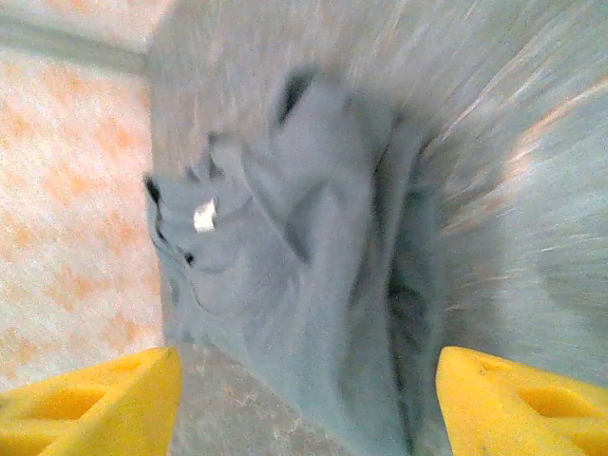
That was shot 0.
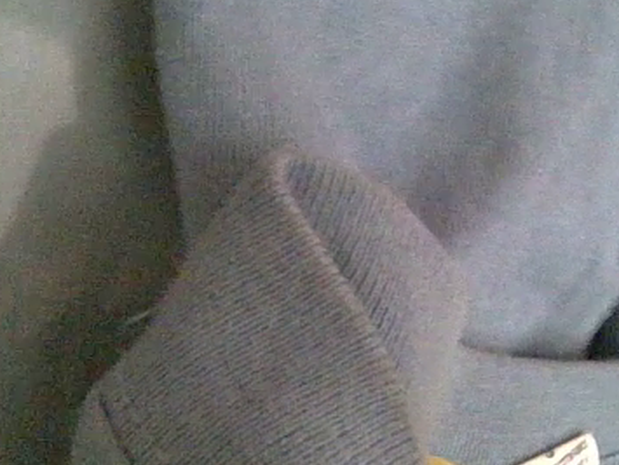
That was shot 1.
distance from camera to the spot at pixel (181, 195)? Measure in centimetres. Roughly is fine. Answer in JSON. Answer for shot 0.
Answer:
{"value_cm": 28}
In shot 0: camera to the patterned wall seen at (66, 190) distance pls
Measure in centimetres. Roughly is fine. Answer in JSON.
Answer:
{"value_cm": 50}
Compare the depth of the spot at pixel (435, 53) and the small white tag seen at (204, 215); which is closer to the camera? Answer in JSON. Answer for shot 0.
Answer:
{"value": "spot at pixel (435, 53)"}
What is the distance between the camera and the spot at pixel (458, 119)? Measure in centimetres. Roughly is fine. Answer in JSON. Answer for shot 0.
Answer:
{"value_cm": 17}
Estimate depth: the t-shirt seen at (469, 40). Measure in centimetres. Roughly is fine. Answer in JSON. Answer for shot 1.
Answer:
{"value_cm": 12}
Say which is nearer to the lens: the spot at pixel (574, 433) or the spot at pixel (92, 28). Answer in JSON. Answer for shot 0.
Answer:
{"value": "spot at pixel (574, 433)"}
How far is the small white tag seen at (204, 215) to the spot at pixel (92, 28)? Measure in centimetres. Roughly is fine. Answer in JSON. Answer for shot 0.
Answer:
{"value_cm": 42}
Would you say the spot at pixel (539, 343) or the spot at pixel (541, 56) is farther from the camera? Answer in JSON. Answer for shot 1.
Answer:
{"value": "spot at pixel (539, 343)"}
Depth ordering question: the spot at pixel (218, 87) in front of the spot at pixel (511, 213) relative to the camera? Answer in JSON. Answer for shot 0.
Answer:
{"value": false}
